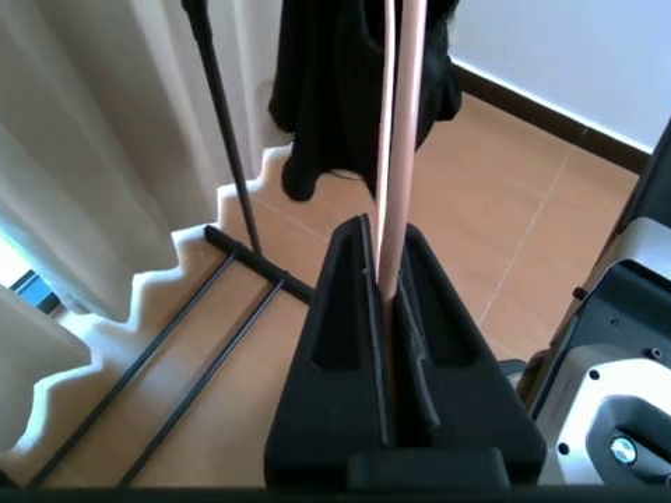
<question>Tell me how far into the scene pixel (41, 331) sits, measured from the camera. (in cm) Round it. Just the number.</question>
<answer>100</answer>
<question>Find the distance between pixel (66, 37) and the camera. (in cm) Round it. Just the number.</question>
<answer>75</answer>
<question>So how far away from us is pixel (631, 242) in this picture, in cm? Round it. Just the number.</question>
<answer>38</answer>
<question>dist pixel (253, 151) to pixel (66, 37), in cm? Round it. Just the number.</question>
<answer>61</answer>
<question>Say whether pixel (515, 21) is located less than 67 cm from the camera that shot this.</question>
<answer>No.</answer>
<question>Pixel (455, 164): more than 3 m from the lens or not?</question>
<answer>No.</answer>
